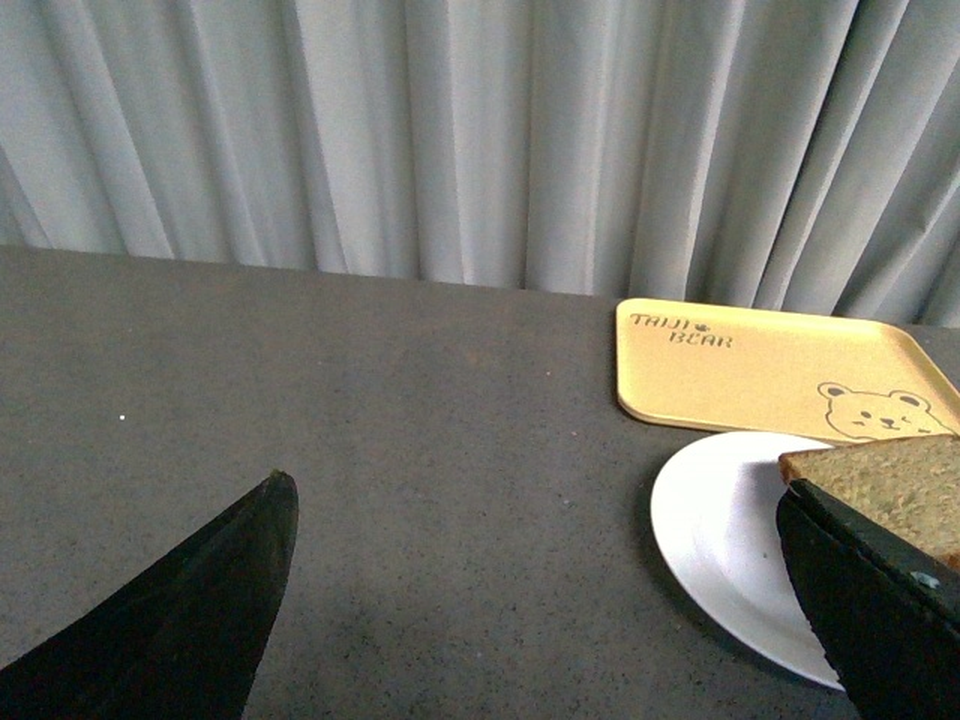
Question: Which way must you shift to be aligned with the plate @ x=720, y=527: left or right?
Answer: Confirmed: right.

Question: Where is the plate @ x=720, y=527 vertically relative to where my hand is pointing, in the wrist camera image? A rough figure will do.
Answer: 23 cm down.

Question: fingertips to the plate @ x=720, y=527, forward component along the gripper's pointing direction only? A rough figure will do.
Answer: Something like 22 cm.

